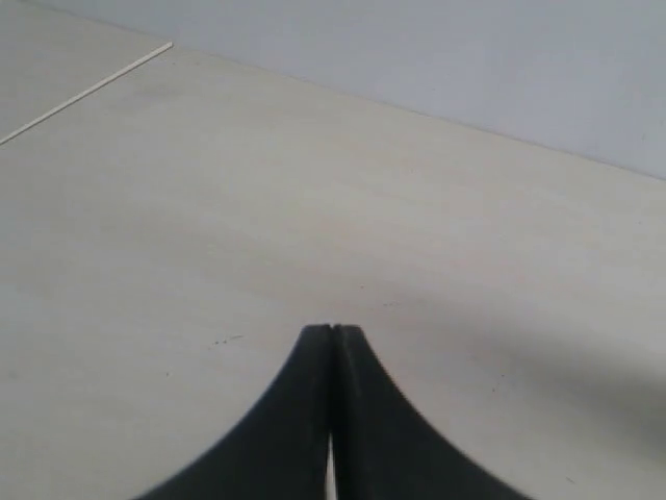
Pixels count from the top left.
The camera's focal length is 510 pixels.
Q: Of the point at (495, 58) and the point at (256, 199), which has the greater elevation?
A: point at (495, 58)
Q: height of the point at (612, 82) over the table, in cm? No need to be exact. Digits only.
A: 9
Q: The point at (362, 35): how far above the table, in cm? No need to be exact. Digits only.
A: 7
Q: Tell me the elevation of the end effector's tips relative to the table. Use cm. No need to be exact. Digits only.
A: 16
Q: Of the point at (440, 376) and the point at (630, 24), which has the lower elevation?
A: point at (440, 376)
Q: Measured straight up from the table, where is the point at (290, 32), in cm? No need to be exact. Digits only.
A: 5
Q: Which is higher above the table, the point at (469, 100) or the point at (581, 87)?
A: point at (581, 87)
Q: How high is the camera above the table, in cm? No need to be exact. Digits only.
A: 26
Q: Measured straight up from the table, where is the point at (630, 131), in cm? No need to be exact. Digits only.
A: 4
